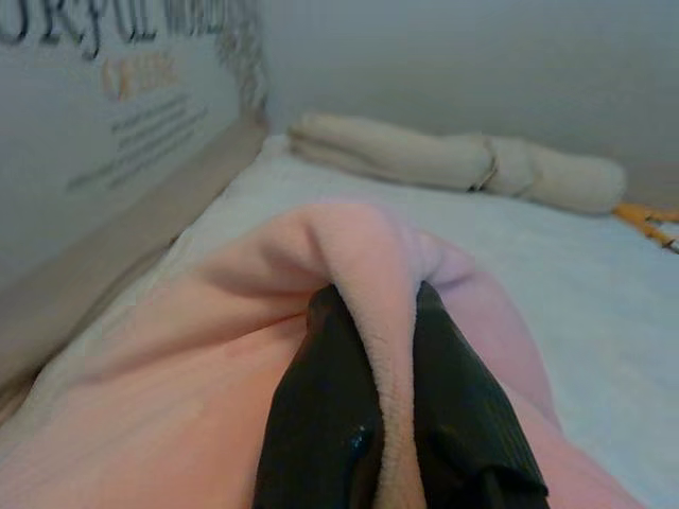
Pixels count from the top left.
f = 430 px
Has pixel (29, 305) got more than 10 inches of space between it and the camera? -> Yes
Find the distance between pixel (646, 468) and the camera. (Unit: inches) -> Somewhere near 16.4 inches.
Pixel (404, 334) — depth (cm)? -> Maybe 6.7 centimetres.
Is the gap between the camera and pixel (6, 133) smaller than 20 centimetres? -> No
